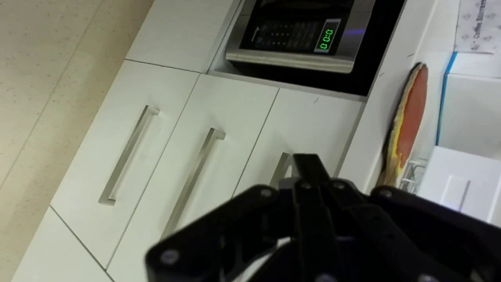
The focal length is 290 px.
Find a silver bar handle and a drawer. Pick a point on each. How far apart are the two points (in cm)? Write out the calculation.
Silver bar handle: at (107, 199), depth: about 65.4 cm
Drawer: at (114, 163), depth: about 71.6 cm
Difference in the image plane: about 7.7 cm
Depth difference = 71.6 - 65.4 = 6.2 cm
Total distance = sqrt(difference in the image plane^2 + depth difference^2) = sqrt(7.7^2 + 6.2^2) = 9.9 cm
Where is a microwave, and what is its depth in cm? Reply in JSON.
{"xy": [305, 42], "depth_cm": 53.2}
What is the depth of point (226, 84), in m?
0.592
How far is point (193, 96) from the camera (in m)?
0.633
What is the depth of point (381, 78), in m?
0.390
